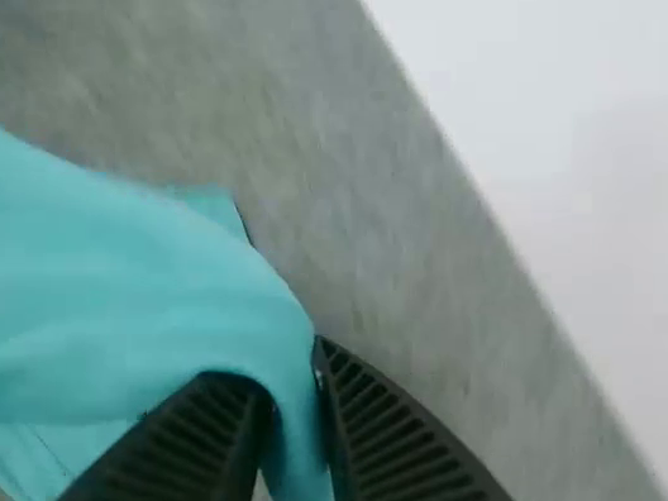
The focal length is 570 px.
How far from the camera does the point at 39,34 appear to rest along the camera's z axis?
0.956 feet

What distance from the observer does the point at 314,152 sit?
0.353 metres

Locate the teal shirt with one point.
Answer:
(76, 304)

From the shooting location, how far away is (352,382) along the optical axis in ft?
0.377

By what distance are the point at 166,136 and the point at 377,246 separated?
0.466ft

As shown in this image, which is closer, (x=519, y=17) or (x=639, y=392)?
(x=519, y=17)

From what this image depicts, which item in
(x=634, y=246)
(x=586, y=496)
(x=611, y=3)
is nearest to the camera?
(x=611, y=3)

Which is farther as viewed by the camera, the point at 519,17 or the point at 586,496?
the point at 586,496

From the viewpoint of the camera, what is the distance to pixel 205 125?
1.061 feet

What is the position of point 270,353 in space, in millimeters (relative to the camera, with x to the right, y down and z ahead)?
(-14, 23, 125)

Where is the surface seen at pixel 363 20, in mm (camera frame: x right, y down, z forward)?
(20, -157, 392)

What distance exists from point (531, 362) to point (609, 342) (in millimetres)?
56

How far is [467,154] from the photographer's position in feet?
1.318

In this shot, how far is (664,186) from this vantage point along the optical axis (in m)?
0.333

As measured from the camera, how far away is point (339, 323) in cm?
33.8

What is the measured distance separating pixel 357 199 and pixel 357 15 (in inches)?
5.15

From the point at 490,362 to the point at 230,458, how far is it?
0.320 meters

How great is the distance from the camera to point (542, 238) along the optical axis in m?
0.396
